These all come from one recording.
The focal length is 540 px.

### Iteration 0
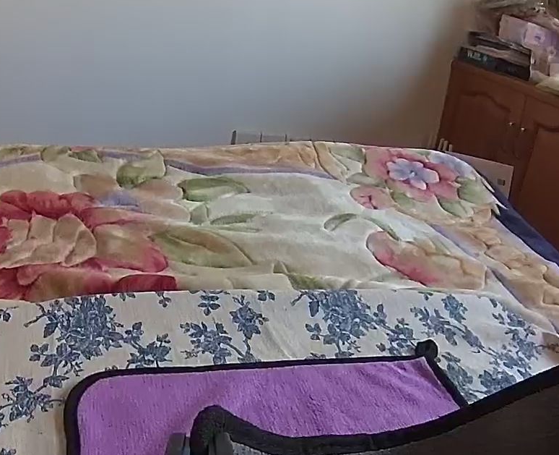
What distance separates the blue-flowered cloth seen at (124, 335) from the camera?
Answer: In camera coordinates, the blue-flowered cloth seen at (124, 335) has a depth of 40.2cm.
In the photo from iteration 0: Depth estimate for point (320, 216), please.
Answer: The distance from the camera to point (320, 216) is 74.5cm.

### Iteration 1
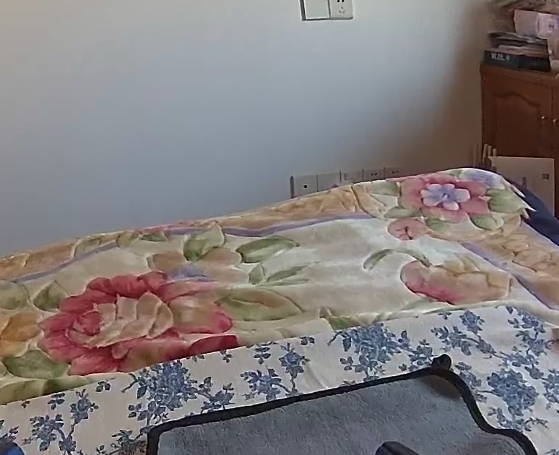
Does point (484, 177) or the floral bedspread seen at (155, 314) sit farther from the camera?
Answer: Ranking point (484, 177) and the floral bedspread seen at (155, 314) by depth, the farther comes out as point (484, 177).

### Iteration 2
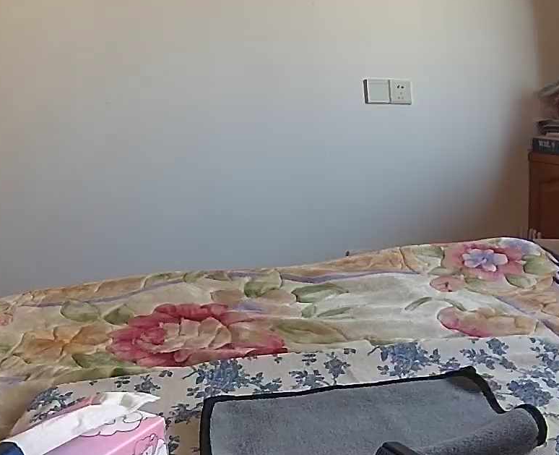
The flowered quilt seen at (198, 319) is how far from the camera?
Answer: The estimated depth of the flowered quilt seen at (198, 319) from the camera is 86.4cm.
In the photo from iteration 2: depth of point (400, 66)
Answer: Point (400, 66) lies at roughly 183.4cm from the camera.
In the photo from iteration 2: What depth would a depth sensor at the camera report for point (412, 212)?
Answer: From the lens, point (412, 212) is about 192.5cm away.
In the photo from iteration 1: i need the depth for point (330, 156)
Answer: Measured from the camera, point (330, 156) is 183.0cm away.
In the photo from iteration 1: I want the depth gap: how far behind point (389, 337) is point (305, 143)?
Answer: Seen from the camera, point (305, 143) lies further off than point (389, 337) by about 119.7cm.
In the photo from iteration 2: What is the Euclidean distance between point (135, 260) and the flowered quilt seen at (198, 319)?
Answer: The flowered quilt seen at (198, 319) lies at a distance from point (135, 260) of about 100.2cm.
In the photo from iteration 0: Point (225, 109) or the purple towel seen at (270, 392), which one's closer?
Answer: Checking the purple towel seen at (270, 392) against point (225, 109), the one with less depth is the purple towel seen at (270, 392).
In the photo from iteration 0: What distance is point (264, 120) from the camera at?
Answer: The z-distance from the camera to point (264, 120) is 170.4cm.
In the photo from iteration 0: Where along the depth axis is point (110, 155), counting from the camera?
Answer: The estimated depth of point (110, 155) from the camera is 78.4cm.
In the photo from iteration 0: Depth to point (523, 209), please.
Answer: The depth of point (523, 209) is 153.9cm.
